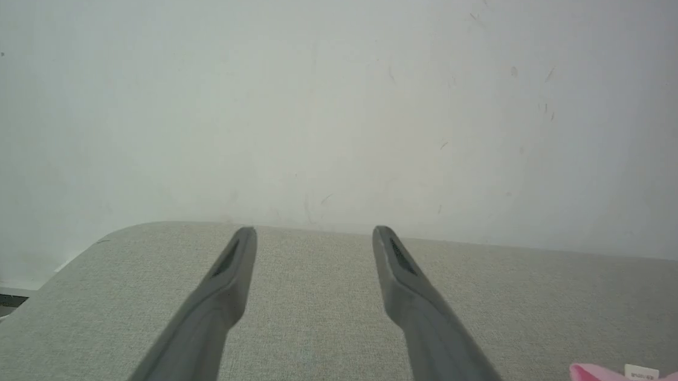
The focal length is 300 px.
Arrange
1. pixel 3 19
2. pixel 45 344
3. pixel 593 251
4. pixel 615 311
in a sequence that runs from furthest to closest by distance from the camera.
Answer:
pixel 593 251 > pixel 3 19 > pixel 615 311 > pixel 45 344

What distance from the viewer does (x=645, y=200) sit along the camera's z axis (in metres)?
0.612

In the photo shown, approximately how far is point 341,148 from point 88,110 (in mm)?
444

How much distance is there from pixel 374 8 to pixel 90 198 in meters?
0.625

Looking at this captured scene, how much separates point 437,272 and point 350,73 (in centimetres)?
32.9

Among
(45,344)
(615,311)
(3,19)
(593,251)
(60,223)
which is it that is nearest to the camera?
(45,344)

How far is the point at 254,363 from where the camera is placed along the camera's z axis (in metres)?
0.227

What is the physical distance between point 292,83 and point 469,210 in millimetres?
413

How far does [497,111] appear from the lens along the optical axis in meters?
0.521

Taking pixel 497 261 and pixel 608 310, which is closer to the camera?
pixel 608 310

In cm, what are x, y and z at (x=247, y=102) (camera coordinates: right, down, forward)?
(-15.4, -14.8, 49.6)

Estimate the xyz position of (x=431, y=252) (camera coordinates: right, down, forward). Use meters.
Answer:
(0.128, 0.086, 0.421)

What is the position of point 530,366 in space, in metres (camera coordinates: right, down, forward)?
(0.161, 0.148, 0.251)

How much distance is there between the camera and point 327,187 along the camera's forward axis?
1.866 ft

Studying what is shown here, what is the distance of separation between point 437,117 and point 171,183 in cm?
50.2

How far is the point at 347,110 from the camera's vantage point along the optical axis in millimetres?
510

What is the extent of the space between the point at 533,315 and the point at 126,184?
0.667 meters

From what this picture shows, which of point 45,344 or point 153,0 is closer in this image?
point 45,344

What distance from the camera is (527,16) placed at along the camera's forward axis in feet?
1.515

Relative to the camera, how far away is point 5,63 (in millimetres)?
445

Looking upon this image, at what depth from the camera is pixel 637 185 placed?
597 mm

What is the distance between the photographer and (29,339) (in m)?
0.234

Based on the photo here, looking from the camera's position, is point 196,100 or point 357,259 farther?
point 196,100
